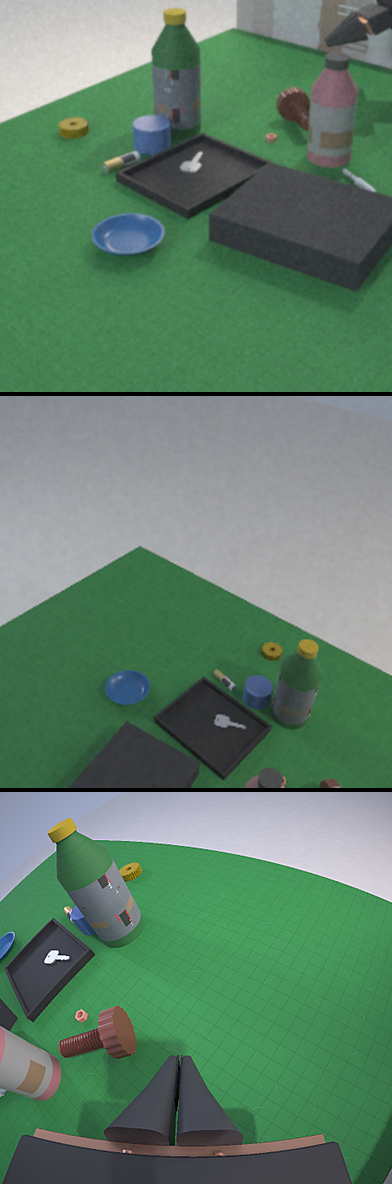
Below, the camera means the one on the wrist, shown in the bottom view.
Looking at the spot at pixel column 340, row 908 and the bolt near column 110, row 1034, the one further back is the spot at pixel column 340, row 908.
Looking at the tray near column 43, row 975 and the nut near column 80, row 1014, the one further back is the tray.
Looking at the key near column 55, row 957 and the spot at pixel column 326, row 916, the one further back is the key near column 55, row 957.
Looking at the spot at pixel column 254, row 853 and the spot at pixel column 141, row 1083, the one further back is the spot at pixel column 254, row 853.
